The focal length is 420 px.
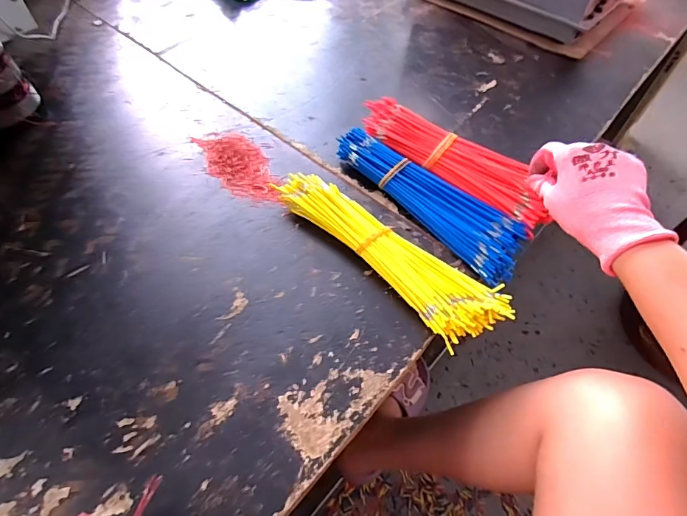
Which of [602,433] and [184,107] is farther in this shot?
[184,107]

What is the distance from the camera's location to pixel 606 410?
14.12 inches

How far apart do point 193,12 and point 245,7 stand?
9.3 cm

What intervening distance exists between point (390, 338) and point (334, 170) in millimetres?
228

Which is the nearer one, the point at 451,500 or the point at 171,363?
the point at 171,363

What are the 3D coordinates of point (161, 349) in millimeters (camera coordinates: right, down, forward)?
(-170, 85, 388)

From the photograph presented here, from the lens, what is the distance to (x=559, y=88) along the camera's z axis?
2.021ft

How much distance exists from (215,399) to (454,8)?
75.5cm

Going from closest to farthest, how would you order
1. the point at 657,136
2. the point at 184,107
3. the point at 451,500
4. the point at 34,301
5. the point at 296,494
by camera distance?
the point at 296,494, the point at 34,301, the point at 184,107, the point at 451,500, the point at 657,136

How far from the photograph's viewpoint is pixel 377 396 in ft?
1.180

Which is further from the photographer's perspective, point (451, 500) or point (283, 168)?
point (451, 500)

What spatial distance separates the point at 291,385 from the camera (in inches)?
14.46

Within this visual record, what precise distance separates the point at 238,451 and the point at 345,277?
18.7cm

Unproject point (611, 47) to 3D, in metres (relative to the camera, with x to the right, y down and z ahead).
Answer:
(0.453, -0.356, 0.706)

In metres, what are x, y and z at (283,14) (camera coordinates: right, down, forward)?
(-0.106, -0.430, 0.736)

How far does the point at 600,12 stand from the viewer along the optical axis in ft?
2.112

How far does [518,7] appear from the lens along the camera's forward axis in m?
0.703

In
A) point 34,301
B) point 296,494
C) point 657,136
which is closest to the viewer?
point 296,494

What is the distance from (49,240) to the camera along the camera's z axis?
46.1 cm

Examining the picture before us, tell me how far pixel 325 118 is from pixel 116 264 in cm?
31.9

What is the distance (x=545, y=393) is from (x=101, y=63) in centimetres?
74.8

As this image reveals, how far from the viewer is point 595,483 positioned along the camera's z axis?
0.337 meters

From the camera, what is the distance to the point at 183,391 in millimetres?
365
